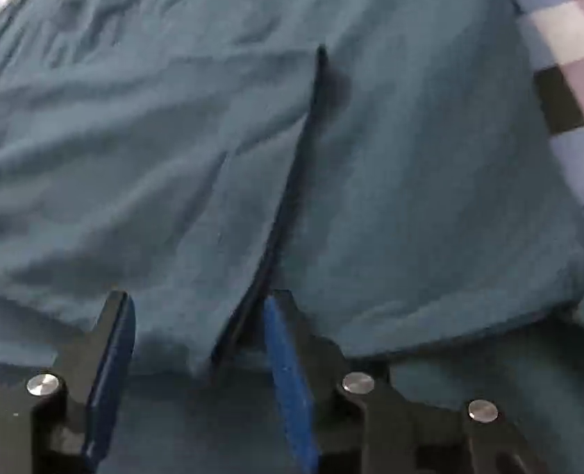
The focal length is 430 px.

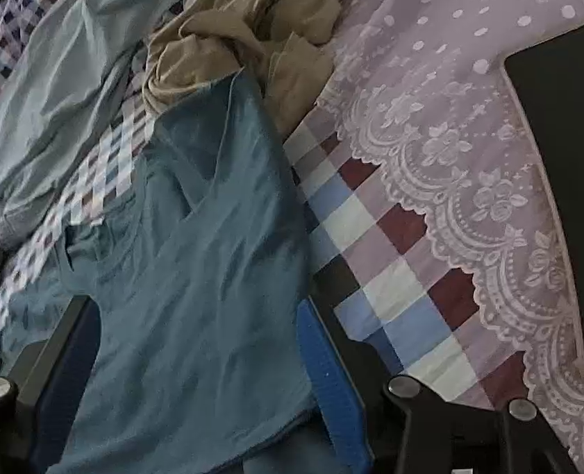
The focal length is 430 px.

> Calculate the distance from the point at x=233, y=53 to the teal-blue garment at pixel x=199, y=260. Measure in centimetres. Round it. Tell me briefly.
Somewhere around 17 cm.
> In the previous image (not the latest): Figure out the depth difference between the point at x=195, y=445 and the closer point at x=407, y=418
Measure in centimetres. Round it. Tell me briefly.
5 cm, approximately.
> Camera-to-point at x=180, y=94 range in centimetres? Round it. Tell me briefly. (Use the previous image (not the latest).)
Approximately 16 cm.
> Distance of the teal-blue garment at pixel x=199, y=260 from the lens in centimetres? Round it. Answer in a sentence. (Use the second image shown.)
The depth is 28 cm.
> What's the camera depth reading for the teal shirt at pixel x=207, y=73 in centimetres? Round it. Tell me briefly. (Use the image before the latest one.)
Around 16 cm.
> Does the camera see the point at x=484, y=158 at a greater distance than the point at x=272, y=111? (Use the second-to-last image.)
no
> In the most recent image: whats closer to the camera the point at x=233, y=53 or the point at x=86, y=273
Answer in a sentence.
The point at x=233, y=53 is nearer the lens.
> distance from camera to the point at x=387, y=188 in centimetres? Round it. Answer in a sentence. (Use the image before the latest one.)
I'd estimate 13 cm.
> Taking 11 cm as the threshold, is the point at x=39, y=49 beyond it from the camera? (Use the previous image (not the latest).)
yes
